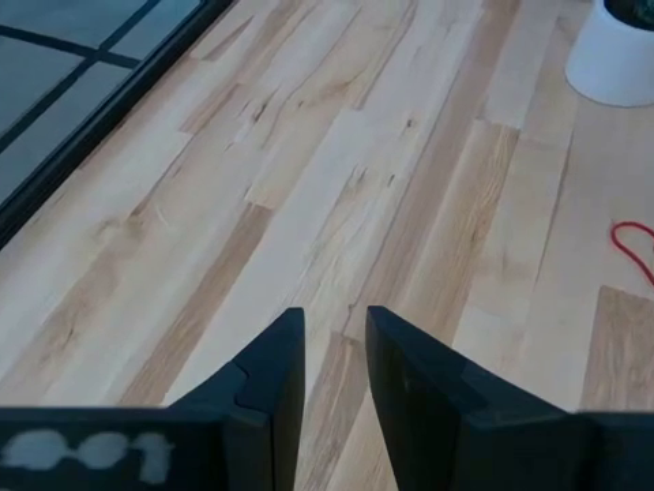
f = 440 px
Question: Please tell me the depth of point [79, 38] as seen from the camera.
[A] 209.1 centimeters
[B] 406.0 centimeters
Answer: [A] 209.1 centimeters

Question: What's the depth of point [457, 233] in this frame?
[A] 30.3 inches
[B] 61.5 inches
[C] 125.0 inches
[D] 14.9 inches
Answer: [D] 14.9 inches

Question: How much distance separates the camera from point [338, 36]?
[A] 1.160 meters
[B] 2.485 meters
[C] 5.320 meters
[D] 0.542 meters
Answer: [D] 0.542 meters

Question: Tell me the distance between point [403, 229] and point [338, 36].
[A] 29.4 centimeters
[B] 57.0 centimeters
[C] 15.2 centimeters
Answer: [A] 29.4 centimeters

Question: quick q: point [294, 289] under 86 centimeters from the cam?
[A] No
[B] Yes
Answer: [B] Yes

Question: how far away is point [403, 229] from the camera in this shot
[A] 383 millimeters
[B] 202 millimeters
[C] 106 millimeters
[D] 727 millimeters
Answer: [A] 383 millimeters

